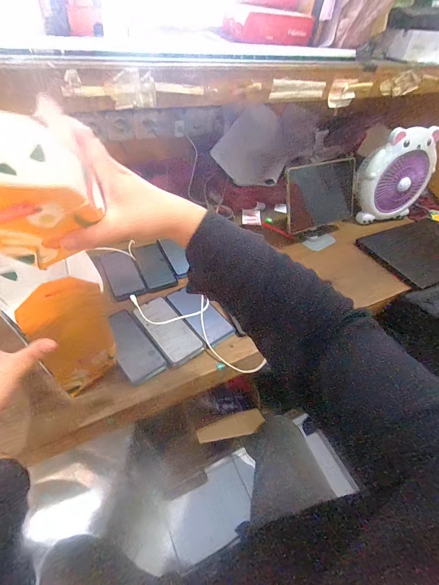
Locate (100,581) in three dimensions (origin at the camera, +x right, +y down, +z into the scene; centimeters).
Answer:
(-26.2, 63.3, 63.1)

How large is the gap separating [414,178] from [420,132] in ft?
0.403

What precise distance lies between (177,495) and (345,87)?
125.6 centimetres

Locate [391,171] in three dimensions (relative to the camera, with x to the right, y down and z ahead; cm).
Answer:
(47.9, -33.7, 82.3)

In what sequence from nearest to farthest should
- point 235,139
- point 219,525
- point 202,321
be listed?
1. point 202,321
2. point 235,139
3. point 219,525

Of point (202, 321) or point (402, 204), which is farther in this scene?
point (402, 204)

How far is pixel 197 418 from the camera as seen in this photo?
92.7cm

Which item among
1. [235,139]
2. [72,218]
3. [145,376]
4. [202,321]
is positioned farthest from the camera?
[235,139]

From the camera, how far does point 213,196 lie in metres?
0.899

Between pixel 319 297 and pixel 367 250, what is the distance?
1.779ft

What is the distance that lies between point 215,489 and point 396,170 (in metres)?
1.171

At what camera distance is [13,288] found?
15.33 inches

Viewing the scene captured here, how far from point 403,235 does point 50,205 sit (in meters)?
0.863

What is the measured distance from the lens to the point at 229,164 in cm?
88.1

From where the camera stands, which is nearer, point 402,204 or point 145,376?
point 145,376

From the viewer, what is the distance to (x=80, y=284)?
346 mm

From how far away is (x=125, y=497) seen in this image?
0.763m

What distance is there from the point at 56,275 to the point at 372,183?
850 mm

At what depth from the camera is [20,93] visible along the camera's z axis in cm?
41.9

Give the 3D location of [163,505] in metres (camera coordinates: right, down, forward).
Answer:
(-0.184, 0.697, 0.945)

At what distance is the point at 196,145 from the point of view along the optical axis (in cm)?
85.8

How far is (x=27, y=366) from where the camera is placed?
1.007 feet

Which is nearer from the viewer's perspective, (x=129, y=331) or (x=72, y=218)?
(x=72, y=218)
